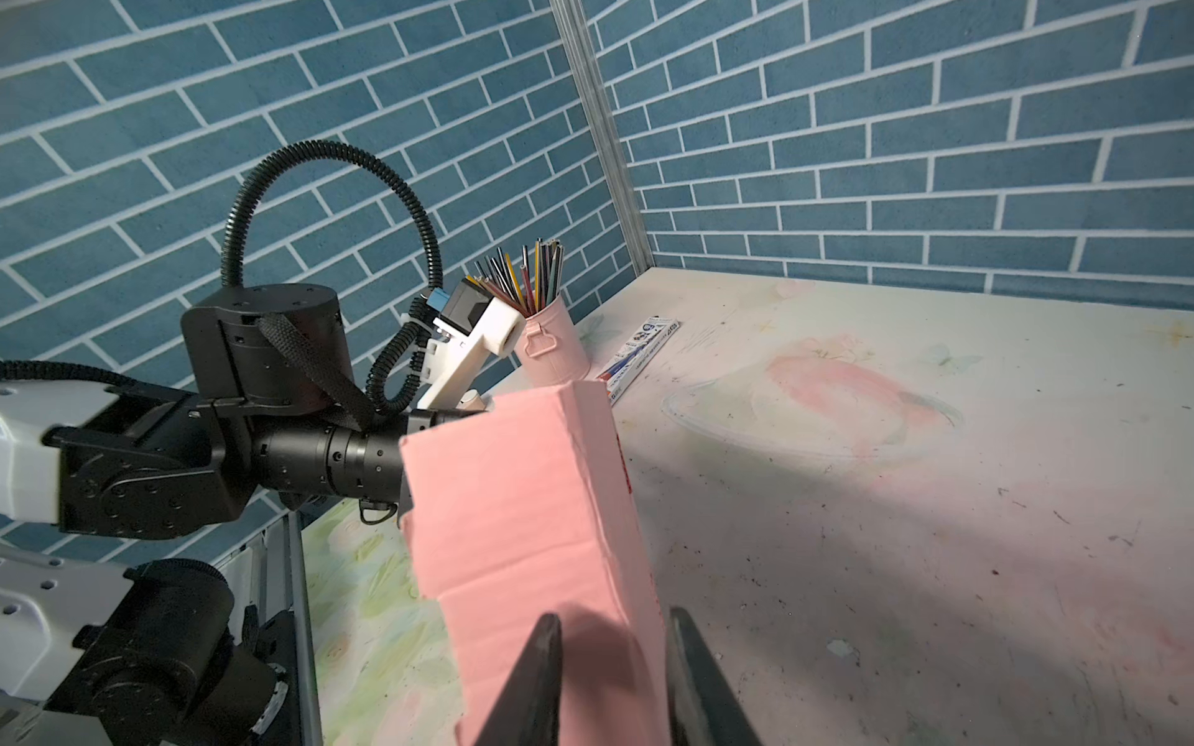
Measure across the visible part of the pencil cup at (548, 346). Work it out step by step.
Real size ≈ 8.7 cm
Edge pixels: (519, 360), (577, 334)
Apparent size = √((577 - 519)² + (360 - 334)²) = 64 px
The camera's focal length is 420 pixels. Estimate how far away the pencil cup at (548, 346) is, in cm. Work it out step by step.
Distance = focal length × real size / apparent size = 420 × 8.7 / 64 = 57.1 cm
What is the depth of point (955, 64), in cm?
39.7
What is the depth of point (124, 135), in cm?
44.5
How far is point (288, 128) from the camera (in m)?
0.520
